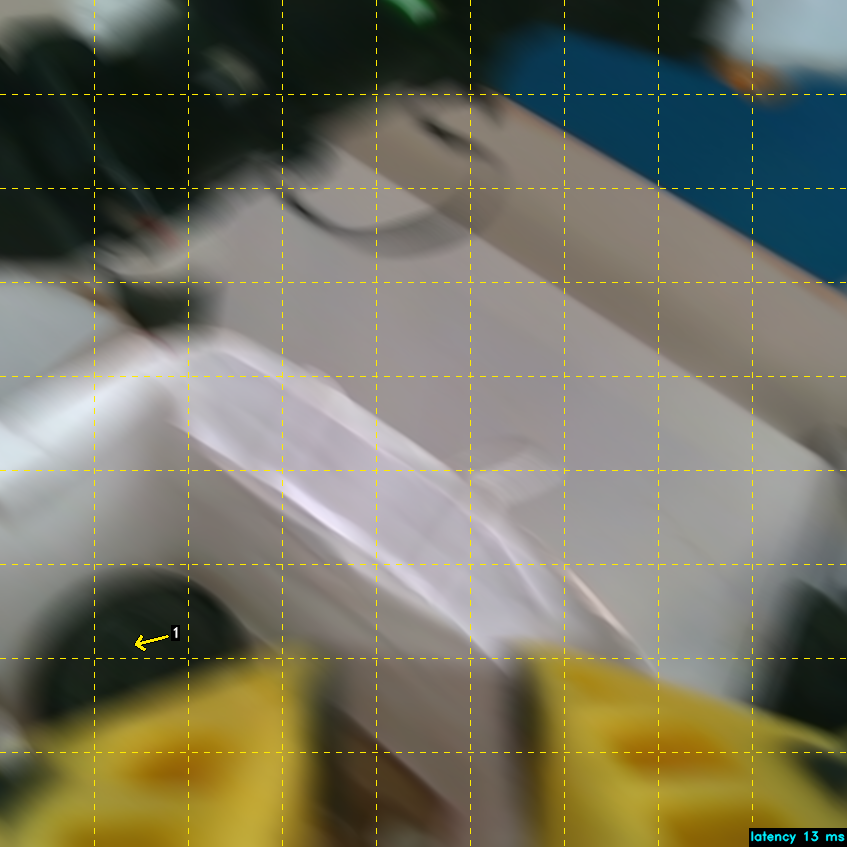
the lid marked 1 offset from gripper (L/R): 124 millimetres left
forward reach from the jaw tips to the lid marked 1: 162 millimetres
